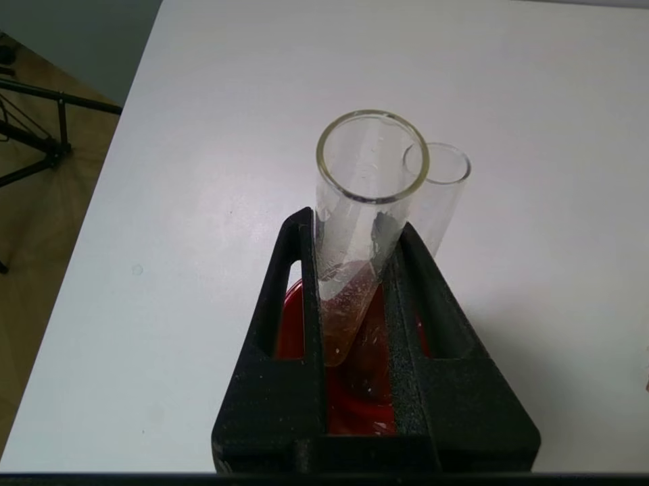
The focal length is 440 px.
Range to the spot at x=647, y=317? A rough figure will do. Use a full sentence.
Looking through the camera, the spot at x=647, y=317 is about 24 cm away.

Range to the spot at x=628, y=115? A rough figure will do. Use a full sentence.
Looking through the camera, the spot at x=628, y=115 is about 26 cm away.

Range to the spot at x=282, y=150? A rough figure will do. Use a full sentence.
Looking through the camera, the spot at x=282, y=150 is about 32 cm away.

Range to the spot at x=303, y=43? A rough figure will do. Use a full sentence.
Looking through the camera, the spot at x=303, y=43 is about 33 cm away.

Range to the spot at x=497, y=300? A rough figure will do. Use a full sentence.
Looking through the camera, the spot at x=497, y=300 is about 26 cm away.

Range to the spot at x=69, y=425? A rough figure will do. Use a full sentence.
Looking through the camera, the spot at x=69, y=425 is about 32 cm away.

